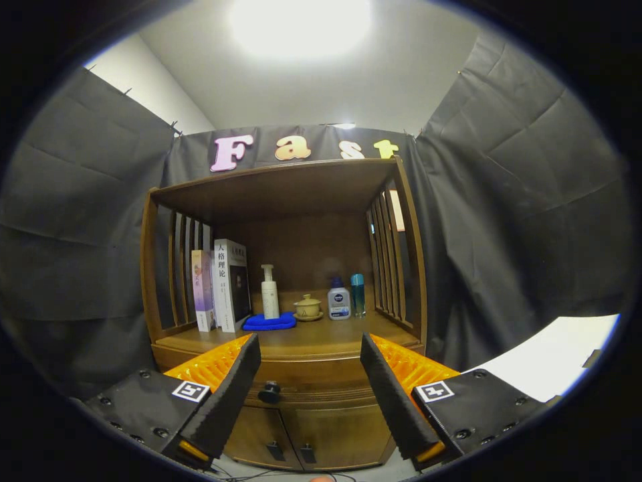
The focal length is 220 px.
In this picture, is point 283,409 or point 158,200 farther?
point 158,200

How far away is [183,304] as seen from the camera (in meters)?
0.482

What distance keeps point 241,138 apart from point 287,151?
442 millimetres

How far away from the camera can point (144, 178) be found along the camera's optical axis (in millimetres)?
939

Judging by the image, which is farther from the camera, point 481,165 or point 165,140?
point 165,140

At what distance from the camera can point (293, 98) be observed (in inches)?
85.07

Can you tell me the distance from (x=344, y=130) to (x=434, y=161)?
824mm

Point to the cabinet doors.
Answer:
(303, 435)

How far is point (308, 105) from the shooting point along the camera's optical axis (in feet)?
7.573

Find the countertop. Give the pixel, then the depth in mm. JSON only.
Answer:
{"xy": [311, 341], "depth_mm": 409}

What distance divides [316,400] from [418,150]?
5.645ft

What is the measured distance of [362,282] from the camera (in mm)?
602

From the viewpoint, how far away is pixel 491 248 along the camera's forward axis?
0.766 meters

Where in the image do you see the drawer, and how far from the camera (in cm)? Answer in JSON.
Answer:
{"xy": [311, 388], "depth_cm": 29.8}

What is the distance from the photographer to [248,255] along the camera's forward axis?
28.08 inches

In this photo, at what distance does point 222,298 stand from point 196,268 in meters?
0.112

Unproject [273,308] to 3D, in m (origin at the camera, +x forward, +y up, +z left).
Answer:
(0.574, -0.214, 0.133)

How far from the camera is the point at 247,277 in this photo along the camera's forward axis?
25.64 inches

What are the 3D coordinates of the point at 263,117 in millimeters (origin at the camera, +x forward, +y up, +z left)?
(2448, 1923, 756)

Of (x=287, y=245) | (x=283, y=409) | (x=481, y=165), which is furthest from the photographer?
(x=481, y=165)
